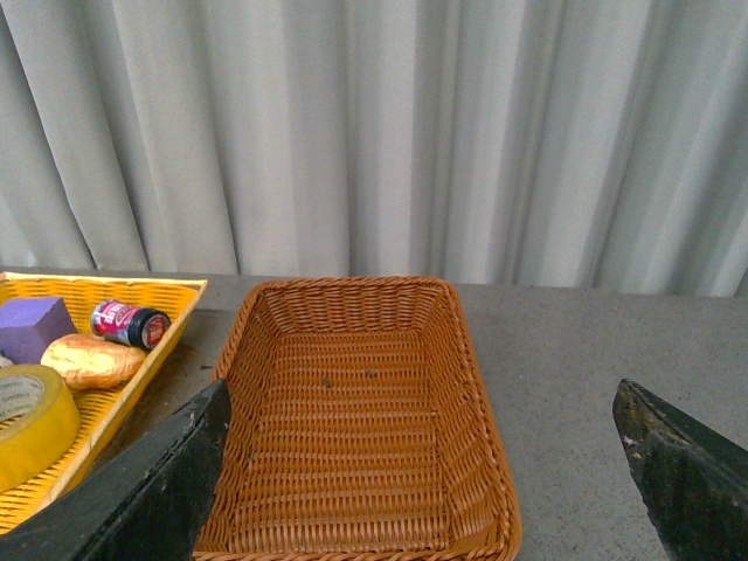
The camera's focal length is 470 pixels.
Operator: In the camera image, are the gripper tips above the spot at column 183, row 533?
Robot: Yes.
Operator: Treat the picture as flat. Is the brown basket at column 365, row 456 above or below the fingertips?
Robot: In the picture, the brown basket at column 365, row 456 is below the fingertips.
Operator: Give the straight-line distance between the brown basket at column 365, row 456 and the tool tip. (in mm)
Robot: About 326 mm from the brown basket at column 365, row 456.
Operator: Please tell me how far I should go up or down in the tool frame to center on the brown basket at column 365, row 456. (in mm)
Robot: You'd move 259 mm down.
